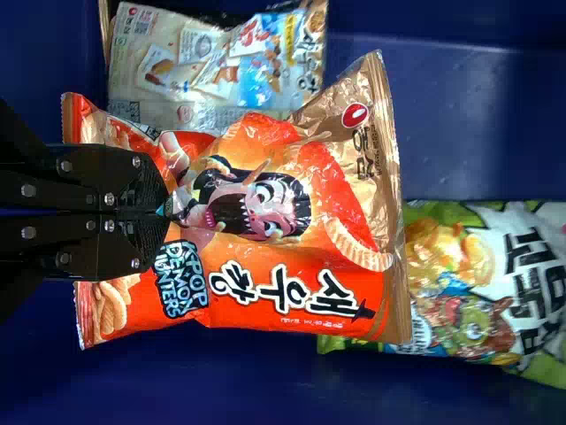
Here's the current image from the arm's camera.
Comparing the spot at pixel column 529, row 182 with the spot at pixel column 168, row 28, the object at greater depth is the spot at pixel column 529, row 182.
The spot at pixel column 502, row 119 and the spot at pixel column 225, row 45 are 18.1 centimetres apart.
In camera coordinates, the spot at pixel column 502, row 119 has a depth of 22.6 centimetres.
From where the picture was taken, the spot at pixel column 249, row 37 is about 18.6 centimetres away.
Measured from the camera, the spot at pixel column 225, row 45 is 18.8 centimetres away.
